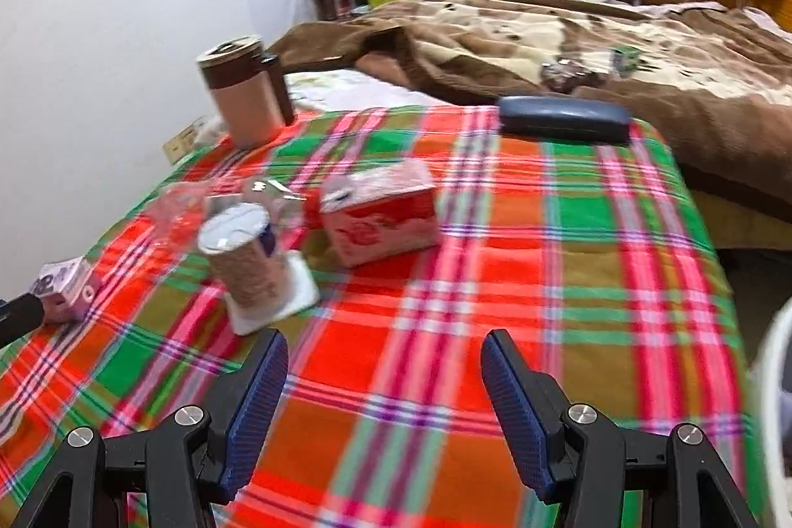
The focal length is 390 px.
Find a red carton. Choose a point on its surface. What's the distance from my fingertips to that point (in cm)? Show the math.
Where the fingertips would meet: at (383, 349), depth ≈ 12.9 cm
Red carton: at (377, 212), depth ≈ 24.3 cm
Ahead = object depth - fingertip depth = 24.3 - 12.9 = 11.4 cm
Right of the fingertips ≈ -0.3 cm
Down from the fingertips ≈ -5.4 cm
Total distance = √(ahead² + right² + down²) = √(11.4² + (-0.3)² + (-5.4)²) = 12.6 cm
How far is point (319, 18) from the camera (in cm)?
224.6
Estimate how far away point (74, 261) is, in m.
0.279
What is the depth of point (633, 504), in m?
0.113
